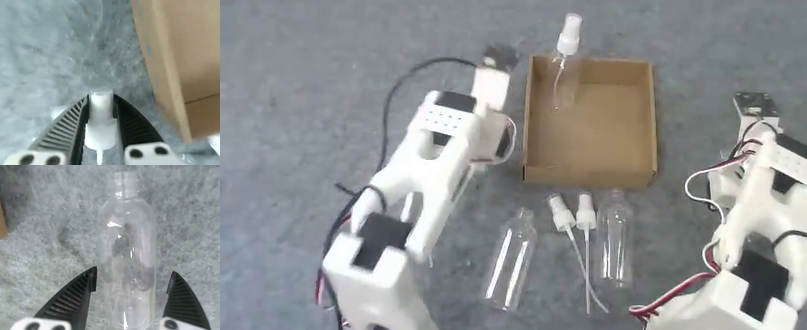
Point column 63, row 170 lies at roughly 4.5in from the camera.
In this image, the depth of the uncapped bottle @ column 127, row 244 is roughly 4.8in.
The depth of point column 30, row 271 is 5.7in.
